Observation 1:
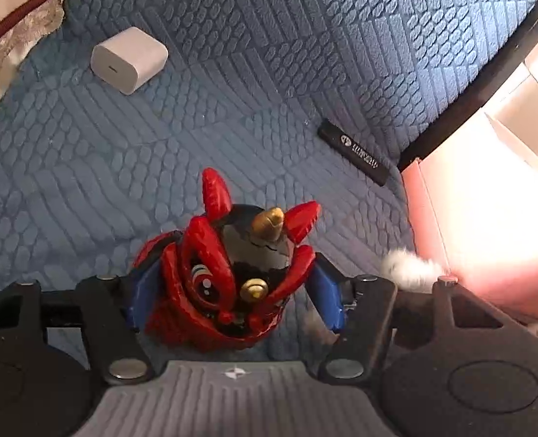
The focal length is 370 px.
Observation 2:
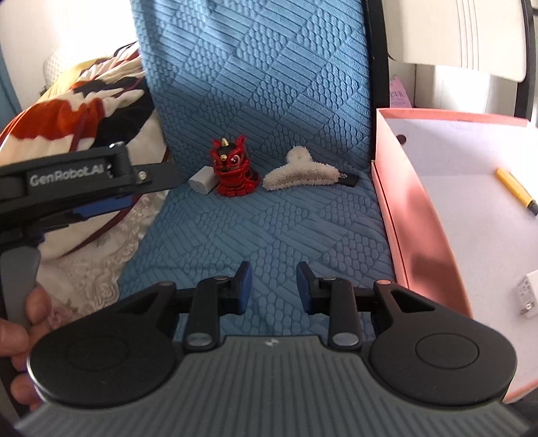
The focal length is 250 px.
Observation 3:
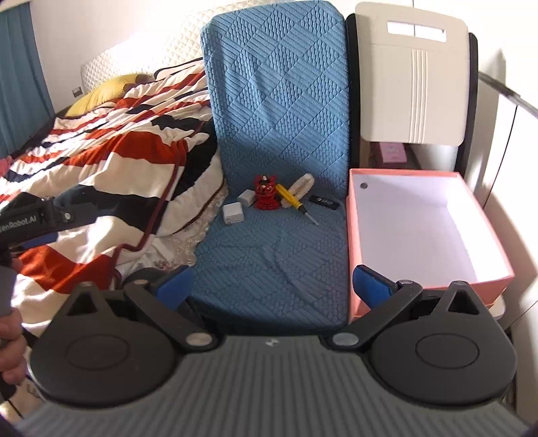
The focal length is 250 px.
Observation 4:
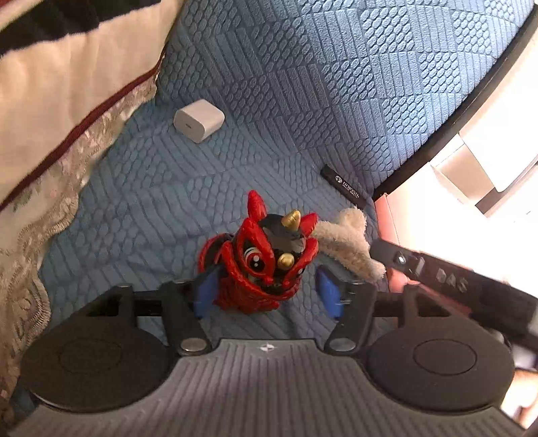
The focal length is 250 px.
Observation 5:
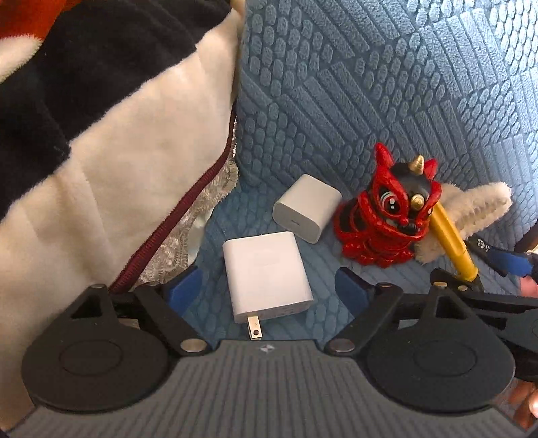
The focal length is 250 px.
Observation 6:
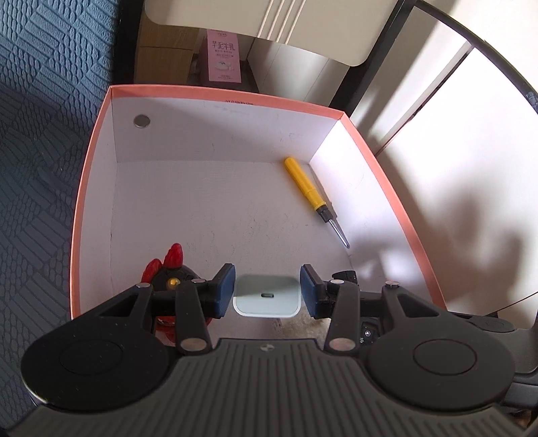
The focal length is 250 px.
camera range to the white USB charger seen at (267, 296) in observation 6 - 139 mm
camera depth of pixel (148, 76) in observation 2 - 341 mm
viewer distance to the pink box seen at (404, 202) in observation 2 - 224 mm
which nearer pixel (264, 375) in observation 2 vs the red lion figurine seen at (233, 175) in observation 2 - pixel (264, 375) in observation 2
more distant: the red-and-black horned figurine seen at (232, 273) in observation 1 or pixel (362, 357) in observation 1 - the red-and-black horned figurine seen at (232, 273) in observation 1
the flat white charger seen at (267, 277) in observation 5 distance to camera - 159 mm
